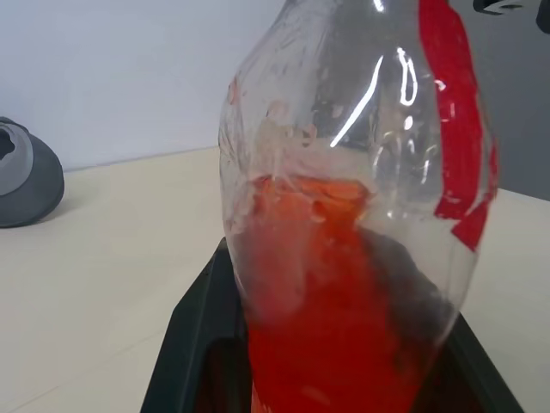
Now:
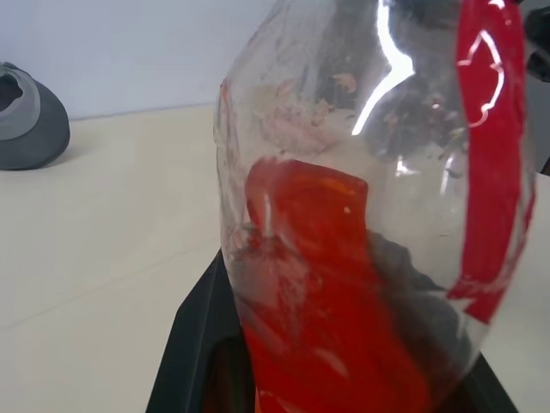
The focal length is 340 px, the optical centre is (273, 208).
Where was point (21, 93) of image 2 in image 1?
[13, 147]
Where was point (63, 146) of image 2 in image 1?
[57, 199]
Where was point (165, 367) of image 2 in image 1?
on the gripper
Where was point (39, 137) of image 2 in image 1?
[32, 191]
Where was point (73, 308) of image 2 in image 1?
[60, 395]
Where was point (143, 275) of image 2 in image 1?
[143, 345]
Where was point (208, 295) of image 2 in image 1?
on the gripper
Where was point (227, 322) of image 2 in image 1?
on the gripper
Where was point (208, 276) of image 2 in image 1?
on the gripper
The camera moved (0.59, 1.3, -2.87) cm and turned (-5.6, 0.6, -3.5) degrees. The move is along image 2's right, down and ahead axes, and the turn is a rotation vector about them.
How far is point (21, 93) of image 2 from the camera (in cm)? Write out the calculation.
Same point in image 1: (13, 147)
Lens distortion: small
Without the rotation = (13, 147) rotated by (5.6, -0.6, 3.5) degrees = (6, 95)
Shift in x = 6 − 21 = -15 px
Pixels from centre = 6 − 273 = -267 px
Depth = (focal length × move right − pixels from centre × move ahead) ÷ shift = (340 × 0.59 − (-267) × (-2.87)) ÷ (-15) = (200.6 − 766.29) ÷ (-15) = -565.69 ÷ (-15) = 37.7 cm
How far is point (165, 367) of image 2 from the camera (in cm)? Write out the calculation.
Same point in image 1: it moves with the camera, so can't triangulate
Depth ≈ 5.8 cm
